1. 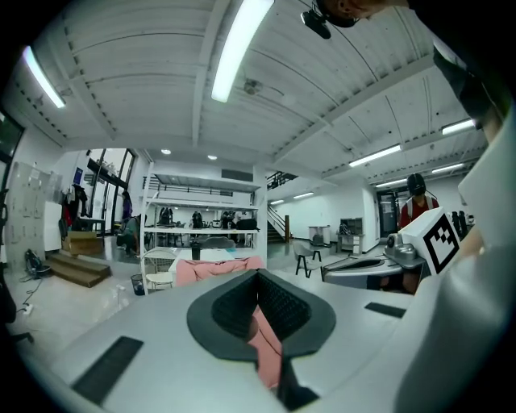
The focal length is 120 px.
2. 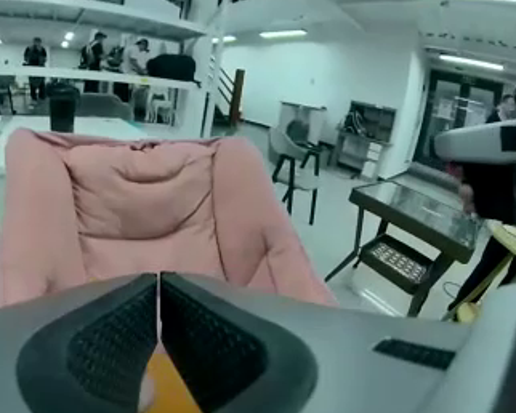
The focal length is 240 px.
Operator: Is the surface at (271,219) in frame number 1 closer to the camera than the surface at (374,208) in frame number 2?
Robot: No
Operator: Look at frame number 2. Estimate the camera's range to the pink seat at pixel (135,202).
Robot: 0.48 m
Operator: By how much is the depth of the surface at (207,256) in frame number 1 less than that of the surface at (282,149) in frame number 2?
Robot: 0.76 m
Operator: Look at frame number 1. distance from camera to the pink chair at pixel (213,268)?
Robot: 0.80 m
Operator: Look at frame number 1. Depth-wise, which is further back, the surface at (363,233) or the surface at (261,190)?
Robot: The surface at (363,233)
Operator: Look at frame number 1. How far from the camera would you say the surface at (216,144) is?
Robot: 2.53 m
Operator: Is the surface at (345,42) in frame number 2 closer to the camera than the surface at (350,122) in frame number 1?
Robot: No
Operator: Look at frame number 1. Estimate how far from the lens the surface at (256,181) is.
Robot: 2.91 m
